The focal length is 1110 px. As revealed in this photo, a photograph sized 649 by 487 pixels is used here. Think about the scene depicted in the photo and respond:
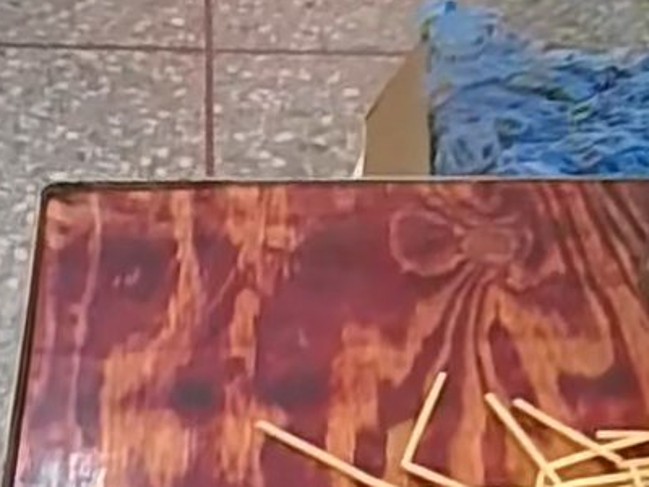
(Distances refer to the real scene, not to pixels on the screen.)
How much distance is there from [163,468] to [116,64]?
1292mm

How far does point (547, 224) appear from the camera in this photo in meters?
0.683

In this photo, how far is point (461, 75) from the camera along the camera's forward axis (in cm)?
105.8

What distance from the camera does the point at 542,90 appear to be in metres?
1.055

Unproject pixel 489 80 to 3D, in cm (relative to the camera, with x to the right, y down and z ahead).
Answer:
(15.8, -15.6, 105.5)

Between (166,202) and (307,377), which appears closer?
(307,377)

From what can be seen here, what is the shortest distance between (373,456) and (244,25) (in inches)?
53.45

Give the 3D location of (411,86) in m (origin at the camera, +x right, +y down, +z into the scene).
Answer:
(0.100, -0.180, 1.269)

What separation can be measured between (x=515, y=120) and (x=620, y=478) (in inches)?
20.85

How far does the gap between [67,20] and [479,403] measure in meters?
1.419

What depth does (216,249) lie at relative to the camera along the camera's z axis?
2.168ft

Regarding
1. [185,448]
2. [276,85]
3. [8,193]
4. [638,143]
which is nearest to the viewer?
[185,448]

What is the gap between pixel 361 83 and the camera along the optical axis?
1.753 meters

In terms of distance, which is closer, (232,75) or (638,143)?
(638,143)

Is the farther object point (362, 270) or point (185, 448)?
point (362, 270)

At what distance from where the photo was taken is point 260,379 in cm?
60.1

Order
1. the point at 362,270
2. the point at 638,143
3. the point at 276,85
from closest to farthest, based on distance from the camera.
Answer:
the point at 362,270 < the point at 638,143 < the point at 276,85

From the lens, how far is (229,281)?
2.112 ft

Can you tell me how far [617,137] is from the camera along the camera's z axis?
1020 mm

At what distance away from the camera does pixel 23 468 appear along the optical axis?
0.551 metres

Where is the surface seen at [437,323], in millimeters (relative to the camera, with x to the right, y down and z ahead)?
(63, 45, 624)

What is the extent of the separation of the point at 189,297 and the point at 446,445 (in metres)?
0.171

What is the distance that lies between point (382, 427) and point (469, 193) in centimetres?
18.8
